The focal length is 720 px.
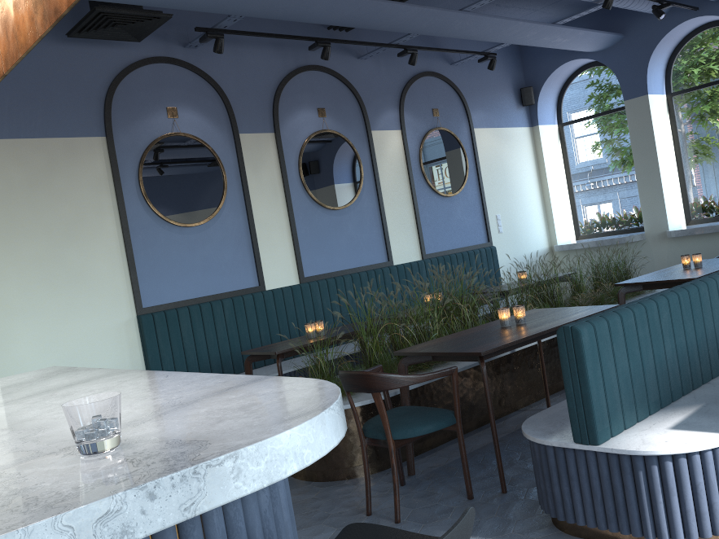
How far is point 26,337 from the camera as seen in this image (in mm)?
5573

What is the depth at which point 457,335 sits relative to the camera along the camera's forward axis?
458cm

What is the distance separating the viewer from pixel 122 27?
5686 millimetres

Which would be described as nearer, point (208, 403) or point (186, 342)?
point (208, 403)

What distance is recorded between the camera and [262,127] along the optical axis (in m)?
7.13

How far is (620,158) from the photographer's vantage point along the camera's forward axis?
9666mm

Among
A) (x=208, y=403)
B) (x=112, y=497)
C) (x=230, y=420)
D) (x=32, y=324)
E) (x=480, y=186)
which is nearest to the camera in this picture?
(x=112, y=497)

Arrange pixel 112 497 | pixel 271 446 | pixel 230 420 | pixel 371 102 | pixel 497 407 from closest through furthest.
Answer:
pixel 112 497, pixel 271 446, pixel 230 420, pixel 497 407, pixel 371 102

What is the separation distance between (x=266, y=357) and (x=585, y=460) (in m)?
3.12

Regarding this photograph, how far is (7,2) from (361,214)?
221 inches

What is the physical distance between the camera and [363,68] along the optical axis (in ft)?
26.5

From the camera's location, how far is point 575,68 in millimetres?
9877

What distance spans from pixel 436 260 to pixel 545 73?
3313 millimetres

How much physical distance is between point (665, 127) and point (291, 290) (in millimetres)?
5262

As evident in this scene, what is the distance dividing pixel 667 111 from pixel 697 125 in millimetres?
416

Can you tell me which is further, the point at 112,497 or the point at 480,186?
the point at 480,186

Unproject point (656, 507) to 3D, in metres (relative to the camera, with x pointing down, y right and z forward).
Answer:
(0.93, 1.16, 2.82)

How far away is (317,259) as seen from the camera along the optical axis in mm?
7432

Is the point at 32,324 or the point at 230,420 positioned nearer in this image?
the point at 230,420

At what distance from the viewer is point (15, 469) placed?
1.39 meters

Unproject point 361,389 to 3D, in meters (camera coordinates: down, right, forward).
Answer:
(0.61, 0.01, 3.68)

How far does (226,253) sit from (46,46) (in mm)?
2278

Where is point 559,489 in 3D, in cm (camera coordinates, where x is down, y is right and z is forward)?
(96, 88, 315)
